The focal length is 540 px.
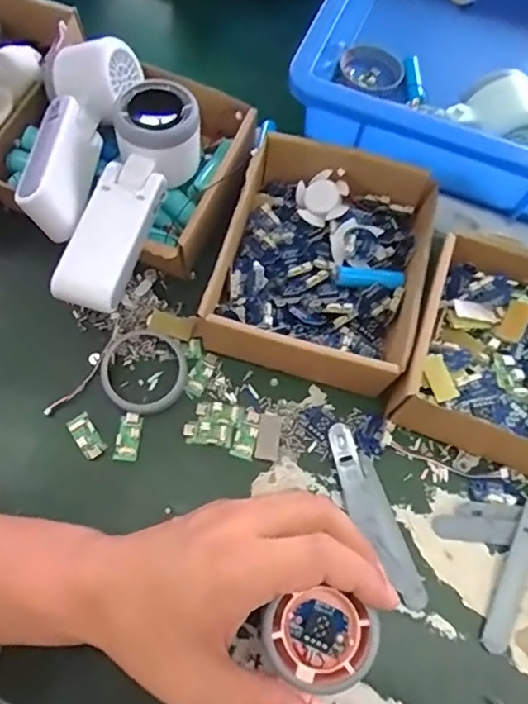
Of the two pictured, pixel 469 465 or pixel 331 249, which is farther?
pixel 331 249

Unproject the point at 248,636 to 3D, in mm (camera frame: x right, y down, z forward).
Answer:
(-9, 167, 322)

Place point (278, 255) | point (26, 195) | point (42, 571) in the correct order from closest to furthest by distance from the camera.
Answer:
point (42, 571)
point (26, 195)
point (278, 255)

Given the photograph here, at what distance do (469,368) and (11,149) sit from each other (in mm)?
367

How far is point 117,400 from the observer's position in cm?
36.5

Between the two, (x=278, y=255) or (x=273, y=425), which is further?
(x=278, y=255)

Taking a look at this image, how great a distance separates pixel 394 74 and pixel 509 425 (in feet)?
1.11

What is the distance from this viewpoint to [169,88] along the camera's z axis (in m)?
0.38

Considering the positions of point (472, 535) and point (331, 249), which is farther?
point (331, 249)

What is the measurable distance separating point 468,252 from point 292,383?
160mm

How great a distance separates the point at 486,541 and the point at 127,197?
1.055ft

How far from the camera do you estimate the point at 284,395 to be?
38.5cm

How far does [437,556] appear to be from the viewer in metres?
0.35

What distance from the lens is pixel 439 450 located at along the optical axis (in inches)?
14.76

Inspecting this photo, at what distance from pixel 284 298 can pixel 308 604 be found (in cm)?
20.2

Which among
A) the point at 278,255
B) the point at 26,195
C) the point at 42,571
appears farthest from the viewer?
the point at 278,255

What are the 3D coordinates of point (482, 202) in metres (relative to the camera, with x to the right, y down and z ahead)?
(0.183, -0.127, 0.458)

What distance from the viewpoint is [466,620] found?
0.33 m

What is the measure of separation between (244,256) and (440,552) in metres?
0.24

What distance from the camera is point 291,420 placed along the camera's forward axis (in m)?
0.38

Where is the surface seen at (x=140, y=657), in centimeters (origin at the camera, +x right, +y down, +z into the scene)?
(-5.8, 14.2, 25.5)

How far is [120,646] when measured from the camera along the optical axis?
25.6 centimetres

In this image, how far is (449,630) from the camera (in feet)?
1.09
